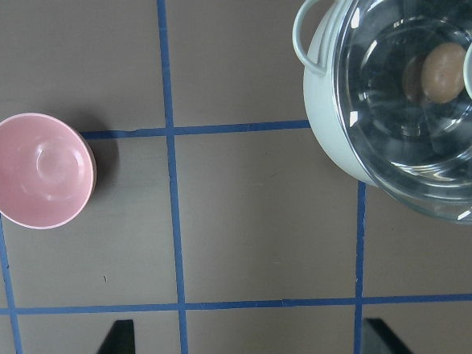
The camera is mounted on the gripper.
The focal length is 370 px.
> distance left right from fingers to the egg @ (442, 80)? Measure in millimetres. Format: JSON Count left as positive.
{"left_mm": -214}
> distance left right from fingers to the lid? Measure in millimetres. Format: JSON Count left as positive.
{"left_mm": -194}
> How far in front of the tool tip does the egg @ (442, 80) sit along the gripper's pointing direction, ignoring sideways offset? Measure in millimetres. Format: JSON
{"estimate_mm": 227}
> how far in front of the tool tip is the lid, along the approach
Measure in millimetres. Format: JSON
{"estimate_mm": 263}
